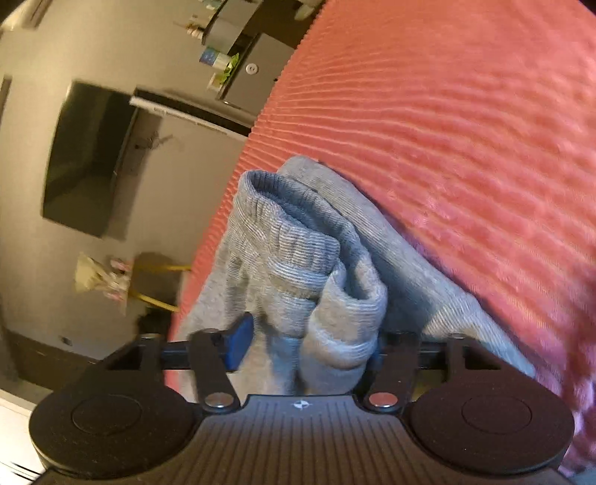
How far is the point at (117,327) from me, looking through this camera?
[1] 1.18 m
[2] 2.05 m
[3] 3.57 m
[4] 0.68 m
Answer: [2]
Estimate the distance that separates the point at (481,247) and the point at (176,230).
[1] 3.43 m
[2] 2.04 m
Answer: [2]
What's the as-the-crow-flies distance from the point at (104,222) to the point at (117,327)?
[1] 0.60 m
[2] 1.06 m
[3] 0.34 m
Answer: [2]
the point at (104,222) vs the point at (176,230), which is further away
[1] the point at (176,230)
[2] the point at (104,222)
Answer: [1]
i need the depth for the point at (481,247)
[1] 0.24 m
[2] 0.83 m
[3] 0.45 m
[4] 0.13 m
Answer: [4]
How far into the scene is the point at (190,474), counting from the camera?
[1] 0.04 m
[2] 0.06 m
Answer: [1]
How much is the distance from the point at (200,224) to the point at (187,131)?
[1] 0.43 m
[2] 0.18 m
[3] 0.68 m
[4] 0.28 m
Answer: [3]
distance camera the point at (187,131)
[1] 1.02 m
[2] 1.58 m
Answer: [2]
